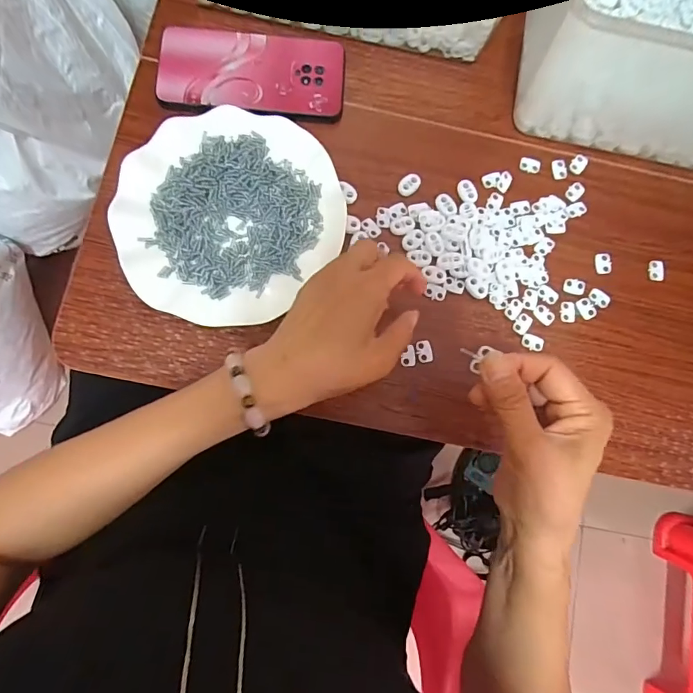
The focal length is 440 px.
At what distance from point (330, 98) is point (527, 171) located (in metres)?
0.195

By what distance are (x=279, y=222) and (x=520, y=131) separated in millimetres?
245

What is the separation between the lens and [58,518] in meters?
0.261

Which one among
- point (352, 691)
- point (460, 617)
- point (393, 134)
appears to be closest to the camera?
point (352, 691)

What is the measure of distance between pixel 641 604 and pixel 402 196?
954mm

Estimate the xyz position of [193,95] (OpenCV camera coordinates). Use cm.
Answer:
(-13.6, -22.2, 39.4)

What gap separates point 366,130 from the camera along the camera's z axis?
16.65 inches

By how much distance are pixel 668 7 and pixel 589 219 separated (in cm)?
22.1

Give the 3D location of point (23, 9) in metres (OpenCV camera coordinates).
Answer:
(-0.376, -0.393, 0.518)

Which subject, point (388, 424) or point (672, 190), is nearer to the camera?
point (388, 424)

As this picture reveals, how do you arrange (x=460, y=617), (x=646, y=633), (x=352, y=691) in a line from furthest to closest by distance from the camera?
(x=646, y=633) → (x=460, y=617) → (x=352, y=691)

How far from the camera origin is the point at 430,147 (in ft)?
1.388

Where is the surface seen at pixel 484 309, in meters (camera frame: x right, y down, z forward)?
(0.122, -0.033, 0.395)

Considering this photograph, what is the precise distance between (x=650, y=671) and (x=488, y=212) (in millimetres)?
983

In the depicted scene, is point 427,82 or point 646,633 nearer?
point 427,82

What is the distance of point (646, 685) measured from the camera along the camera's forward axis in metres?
0.842

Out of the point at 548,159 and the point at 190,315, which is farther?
the point at 548,159

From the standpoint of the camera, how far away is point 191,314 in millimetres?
357

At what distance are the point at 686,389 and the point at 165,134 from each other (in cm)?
50.9

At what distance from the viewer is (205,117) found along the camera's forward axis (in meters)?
0.385

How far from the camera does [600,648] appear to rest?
87.7 centimetres

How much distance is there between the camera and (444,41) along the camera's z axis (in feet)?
1.355

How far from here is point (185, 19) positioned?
0.416 meters
